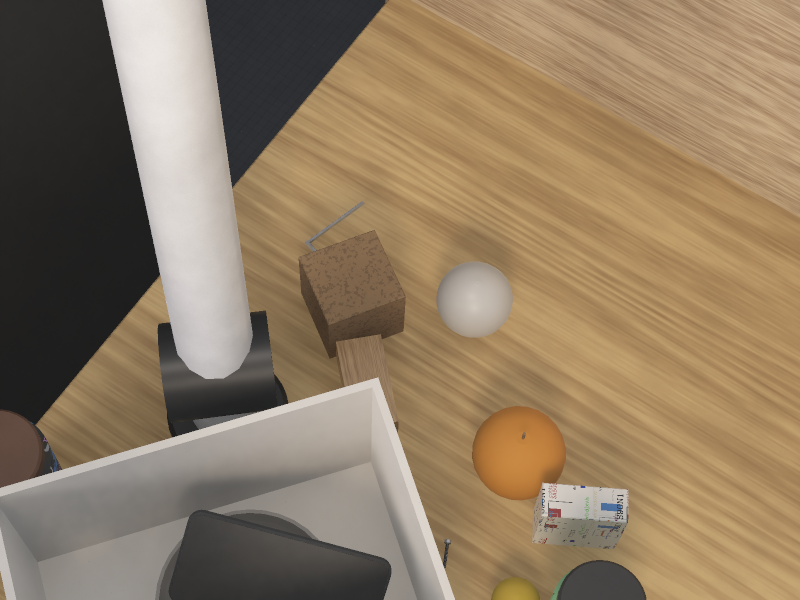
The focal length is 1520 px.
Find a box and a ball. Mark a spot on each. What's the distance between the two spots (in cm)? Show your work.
Box: at (580, 515), depth ≈ 120.1 cm
Ball: at (474, 299), depth ≈ 129.4 cm
Gap across the image ≈ 18.8 cm
Depth gap = 129.4 - 120.1 = 9.3 cm
Straight-line distance = sqrt(gap across the image^2 + depth gap^2) = sqrt(18.8^2 + 9.3^2) = 21.0 cm
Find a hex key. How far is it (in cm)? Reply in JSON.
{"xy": [331, 225], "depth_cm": 138.9}
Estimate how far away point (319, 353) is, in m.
1.338
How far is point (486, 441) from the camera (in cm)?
124.2
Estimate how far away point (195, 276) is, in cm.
105.5
